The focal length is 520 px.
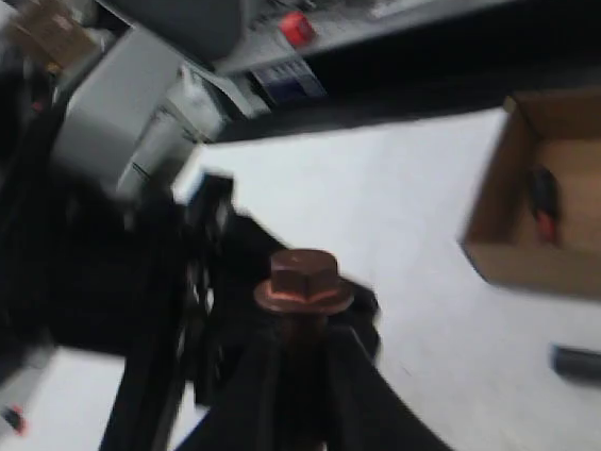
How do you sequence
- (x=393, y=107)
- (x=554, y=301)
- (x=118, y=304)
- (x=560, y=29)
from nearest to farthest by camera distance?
1. (x=118, y=304)
2. (x=554, y=301)
3. (x=560, y=29)
4. (x=393, y=107)

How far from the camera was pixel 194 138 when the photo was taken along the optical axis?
2.870 meters

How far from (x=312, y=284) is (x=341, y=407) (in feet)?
0.075

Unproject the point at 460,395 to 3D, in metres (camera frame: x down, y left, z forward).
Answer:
(0.122, -0.115, 0.384)

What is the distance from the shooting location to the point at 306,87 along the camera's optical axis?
83.3cm

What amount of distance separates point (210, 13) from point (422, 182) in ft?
3.027

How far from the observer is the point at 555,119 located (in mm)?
464

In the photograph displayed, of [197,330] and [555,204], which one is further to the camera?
[555,204]

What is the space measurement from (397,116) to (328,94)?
0.191 meters

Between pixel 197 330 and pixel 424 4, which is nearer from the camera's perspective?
pixel 197 330

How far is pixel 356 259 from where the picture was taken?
52.9cm

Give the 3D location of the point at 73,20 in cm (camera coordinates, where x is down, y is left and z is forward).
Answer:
(-86.3, 95.5, 219.2)

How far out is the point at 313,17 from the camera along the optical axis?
2.657ft

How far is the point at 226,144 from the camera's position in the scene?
87.0 centimetres

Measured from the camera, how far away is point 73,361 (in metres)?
0.680

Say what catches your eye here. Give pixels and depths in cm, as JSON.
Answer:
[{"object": "held bolt", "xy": [302, 283], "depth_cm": 9.9}]

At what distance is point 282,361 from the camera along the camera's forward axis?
10.3cm

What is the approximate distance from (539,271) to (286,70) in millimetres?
560
